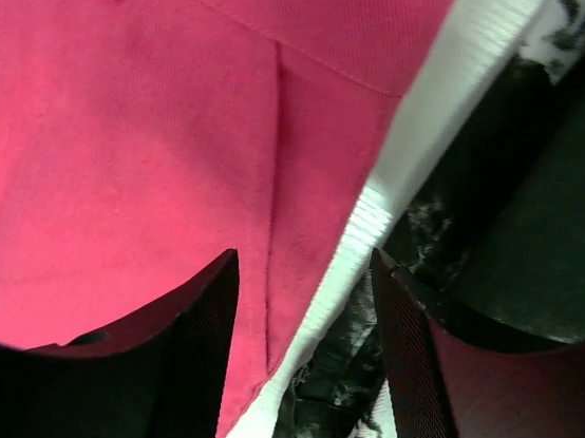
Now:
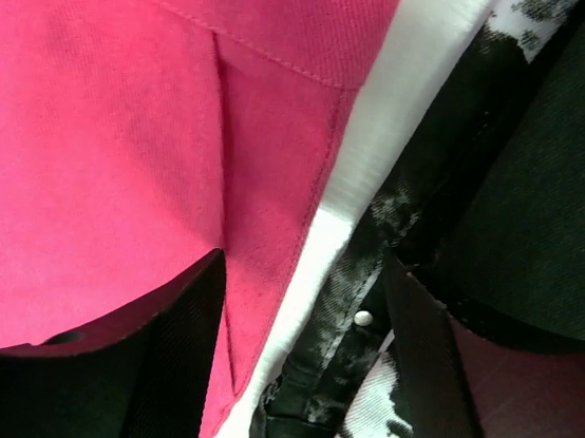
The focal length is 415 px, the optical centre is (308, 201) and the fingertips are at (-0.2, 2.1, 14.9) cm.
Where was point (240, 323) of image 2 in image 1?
[279, 305]
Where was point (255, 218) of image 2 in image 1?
[301, 209]
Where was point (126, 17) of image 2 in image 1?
[198, 26]
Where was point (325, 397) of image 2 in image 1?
[352, 382]
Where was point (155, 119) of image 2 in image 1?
[216, 117]
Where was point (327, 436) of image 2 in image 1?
[351, 419]
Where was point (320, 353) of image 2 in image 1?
[350, 341]
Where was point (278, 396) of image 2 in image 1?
[308, 379]
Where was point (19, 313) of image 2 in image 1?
[71, 292]
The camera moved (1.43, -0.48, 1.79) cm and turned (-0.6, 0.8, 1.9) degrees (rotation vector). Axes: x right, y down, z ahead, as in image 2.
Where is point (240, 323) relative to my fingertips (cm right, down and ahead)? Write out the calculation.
Same point in image 1: (279, 305)
Lens distortion: small
Corrected for the turn = (279, 305) rotated by (0.6, -0.8, -1.9) degrees = (277, 301)
Disparity in x = 277 − 240 = 37 px
Pixels from centre = 277 − 308 = -31 px
Depth = (focal length × move right − pixels from centre × move ahead) / disparity = (415 × 1.43 − (-31) × 1.79) / 37 = (593.45 − (-55.49)) / 37 = 648.94 / 37 = 17.5 cm
Right of the camera = (x − centre x) × depth / focal length = (240 − 308) × 17.5 / 415 = -2.9 cm
Down from the camera = (y − centre y) × depth / focal length = (323 − 201) × 17.5 / 415 = 5.1 cm
Offset = (right, down, depth) − fingertips = (-2.9, 5.1, 17.5) − (-0.2, 2.1, 14.9) = (-2.7, 3.0, 2.6) cm
Would the fingertips close on that exact spot? no
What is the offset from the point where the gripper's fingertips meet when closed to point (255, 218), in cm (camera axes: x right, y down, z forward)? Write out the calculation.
Same point in image 1: (301, 209)
Lens distortion: small
Corrected for the turn = (301, 209) rotated by (0.6, -0.8, -1.9) degrees = (295, 205)
Disparity in x = 295 − 255 = 40 px
Pixels from centre = 295 − 308 = -13 px
Depth = (focal length × move right − pixels from centre × move ahead) / disparity = (415 × 1.43 − (-13) × 1.79) / 40 = (593.45 − (-23.27)) / 40 = 616.72 / 40 = 15.4 cm
Right of the camera = (x − centre x) × depth / focal length = (255 − 308) × 15.4 / 415 = -2.0 cm
Down from the camera = (y − centre y) × depth / focal length = (218 − 201) × 15.4 / 415 = 0.6 cm
Offset = (right, down, depth) − fingertips = (-2.0, 0.6, 15.4) − (-0.2, 2.1, 14.9) = (-1.8, -1.5, 0.5) cm
Would the fingertips close on that exact spot? maybe
